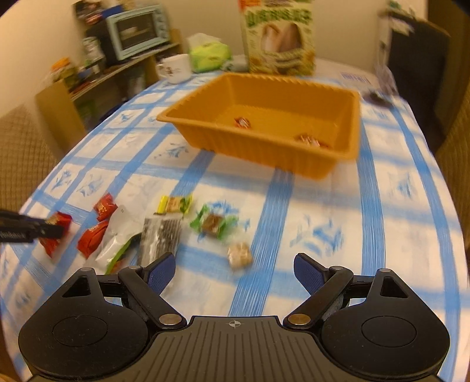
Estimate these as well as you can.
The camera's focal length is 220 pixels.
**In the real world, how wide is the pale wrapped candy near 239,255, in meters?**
0.023

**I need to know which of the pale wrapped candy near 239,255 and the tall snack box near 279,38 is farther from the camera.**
tall snack box

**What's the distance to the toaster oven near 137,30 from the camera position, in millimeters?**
920

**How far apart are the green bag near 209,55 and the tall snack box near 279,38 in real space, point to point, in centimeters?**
26.4

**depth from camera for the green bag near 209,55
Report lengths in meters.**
0.606

